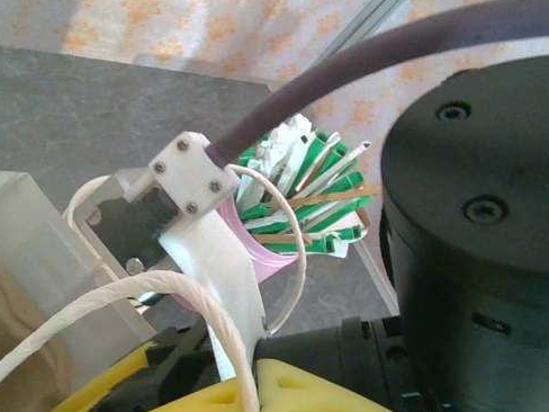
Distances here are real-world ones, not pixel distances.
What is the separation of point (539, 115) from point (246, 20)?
0.70 m

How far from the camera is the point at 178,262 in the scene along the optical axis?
127 millimetres

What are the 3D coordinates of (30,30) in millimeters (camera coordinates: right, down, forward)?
(-308, -221, 547)

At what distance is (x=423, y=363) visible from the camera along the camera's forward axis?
0.339ft

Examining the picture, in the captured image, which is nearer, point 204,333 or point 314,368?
point 314,368

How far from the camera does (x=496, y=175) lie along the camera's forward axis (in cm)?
7.7

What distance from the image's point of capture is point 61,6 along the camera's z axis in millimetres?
539

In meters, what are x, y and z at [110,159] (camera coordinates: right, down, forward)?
(-0.209, -0.059, 0.556)

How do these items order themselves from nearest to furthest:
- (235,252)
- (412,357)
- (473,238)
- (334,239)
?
1. (473,238)
2. (412,357)
3. (235,252)
4. (334,239)

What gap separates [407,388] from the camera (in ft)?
0.41

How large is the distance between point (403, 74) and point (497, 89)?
0.78 meters

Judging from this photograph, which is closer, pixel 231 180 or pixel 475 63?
pixel 231 180

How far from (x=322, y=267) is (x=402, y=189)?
63.3 centimetres

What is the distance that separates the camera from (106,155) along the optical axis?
554 mm

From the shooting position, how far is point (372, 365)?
131mm

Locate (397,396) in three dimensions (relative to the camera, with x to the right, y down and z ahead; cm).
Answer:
(3.4, 5.4, 12.4)

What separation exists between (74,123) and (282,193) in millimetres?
292

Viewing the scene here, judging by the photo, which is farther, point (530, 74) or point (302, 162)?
point (302, 162)

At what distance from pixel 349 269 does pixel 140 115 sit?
0.41 metres

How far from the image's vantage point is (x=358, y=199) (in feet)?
1.44

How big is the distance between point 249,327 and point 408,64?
768 mm

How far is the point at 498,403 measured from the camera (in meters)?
0.09

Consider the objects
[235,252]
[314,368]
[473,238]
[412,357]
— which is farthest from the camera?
[235,252]
